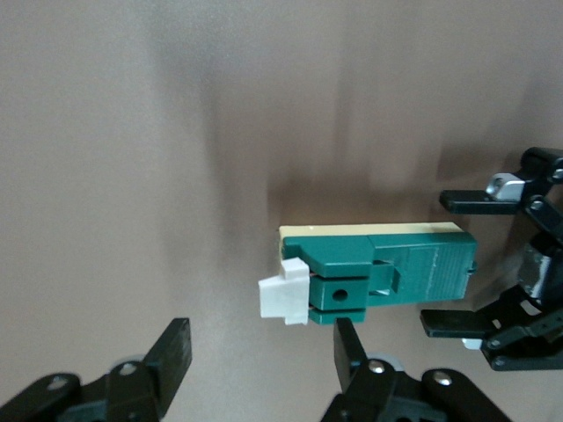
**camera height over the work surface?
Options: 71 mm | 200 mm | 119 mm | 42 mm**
200 mm

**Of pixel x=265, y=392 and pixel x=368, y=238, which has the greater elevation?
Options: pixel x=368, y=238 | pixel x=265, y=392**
pixel x=368, y=238

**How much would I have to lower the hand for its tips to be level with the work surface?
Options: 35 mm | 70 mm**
70 mm

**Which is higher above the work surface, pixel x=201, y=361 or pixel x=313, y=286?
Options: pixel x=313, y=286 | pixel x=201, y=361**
pixel x=313, y=286

